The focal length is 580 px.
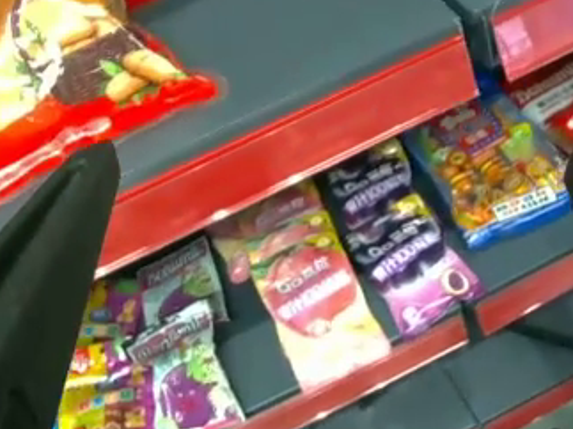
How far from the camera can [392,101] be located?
34.5 centimetres

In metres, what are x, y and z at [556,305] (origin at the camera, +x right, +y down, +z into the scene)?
(0.479, 0.163, 1.043)

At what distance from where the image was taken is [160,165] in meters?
0.335

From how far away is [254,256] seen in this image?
2.435 ft

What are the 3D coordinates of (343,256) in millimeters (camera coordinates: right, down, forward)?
(68, 50, 710)

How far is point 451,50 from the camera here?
0.341 meters

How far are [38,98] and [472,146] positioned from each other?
56.0 centimetres

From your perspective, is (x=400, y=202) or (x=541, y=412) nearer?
(x=400, y=202)

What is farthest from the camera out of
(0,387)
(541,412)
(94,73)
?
(541,412)

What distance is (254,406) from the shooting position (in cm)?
67.9

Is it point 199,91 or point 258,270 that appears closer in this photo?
point 199,91

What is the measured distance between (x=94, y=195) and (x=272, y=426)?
620 mm

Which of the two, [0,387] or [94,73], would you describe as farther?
[94,73]

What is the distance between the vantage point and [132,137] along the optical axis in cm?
35.2

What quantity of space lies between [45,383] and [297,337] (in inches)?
24.10

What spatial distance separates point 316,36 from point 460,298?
0.411 metres

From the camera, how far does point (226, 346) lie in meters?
0.721

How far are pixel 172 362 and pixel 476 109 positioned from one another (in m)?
0.503

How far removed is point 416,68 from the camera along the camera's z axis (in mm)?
340

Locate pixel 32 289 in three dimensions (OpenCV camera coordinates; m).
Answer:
(-0.038, 0.011, 0.090)

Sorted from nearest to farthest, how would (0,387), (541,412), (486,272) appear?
(0,387), (486,272), (541,412)

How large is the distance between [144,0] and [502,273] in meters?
0.492

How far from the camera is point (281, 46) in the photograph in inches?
14.52
